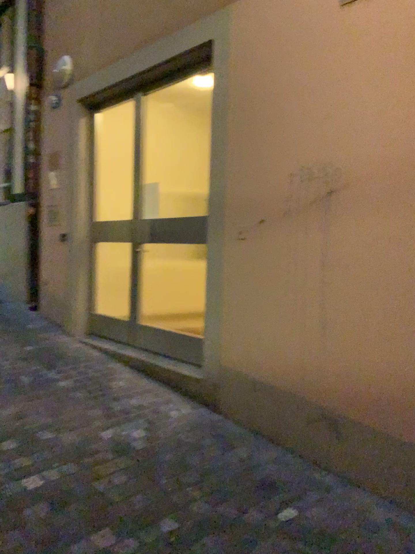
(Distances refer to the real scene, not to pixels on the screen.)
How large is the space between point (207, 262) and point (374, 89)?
1343mm

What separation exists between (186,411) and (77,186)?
2.46 m

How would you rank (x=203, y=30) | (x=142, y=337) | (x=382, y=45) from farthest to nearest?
(x=142, y=337) → (x=203, y=30) → (x=382, y=45)

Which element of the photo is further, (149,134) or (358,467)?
(149,134)

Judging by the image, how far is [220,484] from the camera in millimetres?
2178

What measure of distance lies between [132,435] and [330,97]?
210 centimetres

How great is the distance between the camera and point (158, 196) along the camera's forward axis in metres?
3.82

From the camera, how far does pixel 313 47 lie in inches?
97.3

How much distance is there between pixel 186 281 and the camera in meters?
3.54

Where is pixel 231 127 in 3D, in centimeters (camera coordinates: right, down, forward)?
(15, -88, 285)

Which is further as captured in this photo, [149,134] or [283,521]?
[149,134]

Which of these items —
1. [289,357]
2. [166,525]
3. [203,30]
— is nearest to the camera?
[166,525]

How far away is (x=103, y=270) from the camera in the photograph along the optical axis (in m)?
4.70

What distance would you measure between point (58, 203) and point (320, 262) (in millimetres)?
2855

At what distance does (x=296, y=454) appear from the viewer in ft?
8.20

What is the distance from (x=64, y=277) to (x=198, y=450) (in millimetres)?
2478

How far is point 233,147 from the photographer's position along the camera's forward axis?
9.32ft

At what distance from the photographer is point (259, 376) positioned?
2.71 m

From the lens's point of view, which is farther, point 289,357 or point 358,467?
point 289,357

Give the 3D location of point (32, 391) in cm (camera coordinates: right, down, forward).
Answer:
(-115, 79, 304)

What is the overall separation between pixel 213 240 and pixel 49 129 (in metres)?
2.40

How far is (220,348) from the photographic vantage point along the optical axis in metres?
2.89

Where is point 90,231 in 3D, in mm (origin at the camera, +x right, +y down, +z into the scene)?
(-1125, -382, 4477)
